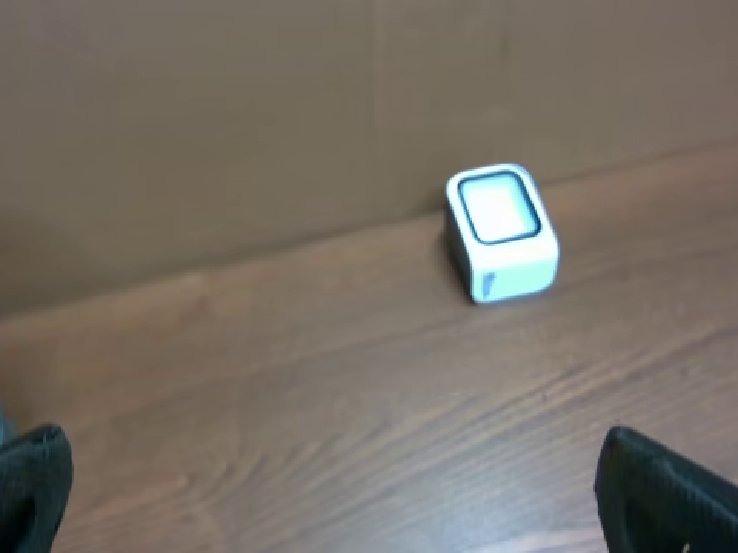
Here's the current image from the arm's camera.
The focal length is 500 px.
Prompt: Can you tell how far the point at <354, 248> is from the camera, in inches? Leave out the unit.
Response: 23.9

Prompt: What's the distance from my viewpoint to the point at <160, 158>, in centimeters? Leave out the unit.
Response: 48.7

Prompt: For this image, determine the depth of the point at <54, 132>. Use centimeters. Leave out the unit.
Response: 43.8

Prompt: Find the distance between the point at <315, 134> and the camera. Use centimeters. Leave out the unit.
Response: 52.2

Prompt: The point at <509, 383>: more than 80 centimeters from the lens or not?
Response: No.

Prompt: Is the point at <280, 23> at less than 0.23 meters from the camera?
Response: No.

